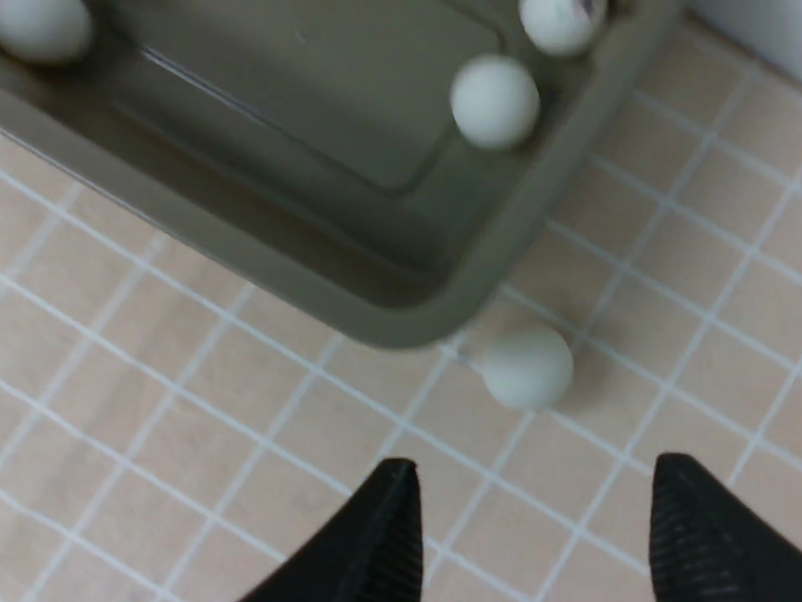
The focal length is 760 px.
A gripper closing on the white table tennis ball located at x=494, y=89 needs an opening of about 40 mm.
